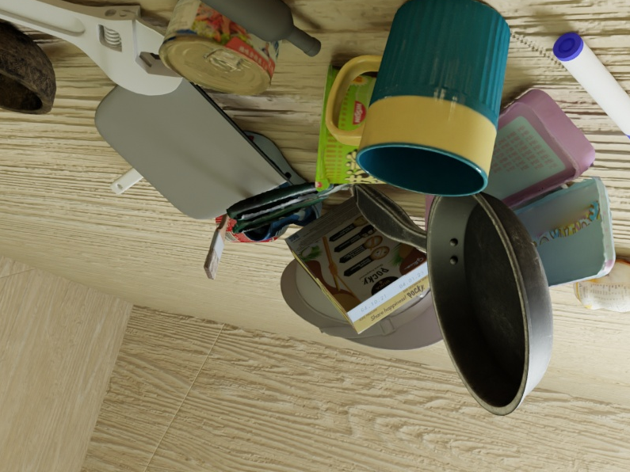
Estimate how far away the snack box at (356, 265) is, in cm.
81.9
